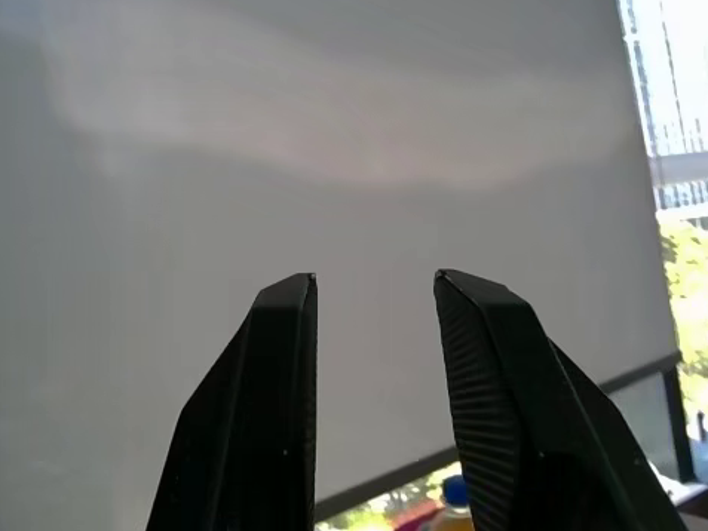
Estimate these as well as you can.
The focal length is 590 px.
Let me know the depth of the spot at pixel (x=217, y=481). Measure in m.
It's about 0.06 metres away.
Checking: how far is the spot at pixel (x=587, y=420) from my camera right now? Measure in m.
About 0.06 metres.
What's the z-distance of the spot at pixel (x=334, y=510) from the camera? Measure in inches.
It's about 29 inches away.
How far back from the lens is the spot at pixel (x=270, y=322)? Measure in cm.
8 centimetres or so.
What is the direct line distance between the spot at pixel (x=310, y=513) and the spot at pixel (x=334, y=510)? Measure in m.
About 0.73 metres apart.
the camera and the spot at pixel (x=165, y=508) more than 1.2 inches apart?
yes
